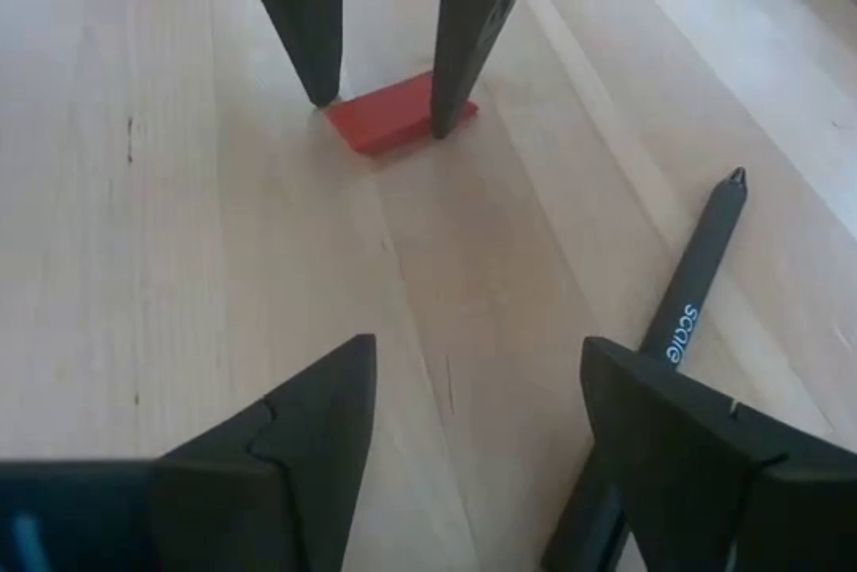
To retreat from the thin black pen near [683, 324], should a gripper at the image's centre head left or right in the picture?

left

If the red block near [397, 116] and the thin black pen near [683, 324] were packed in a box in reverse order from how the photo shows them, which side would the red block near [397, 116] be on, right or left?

right

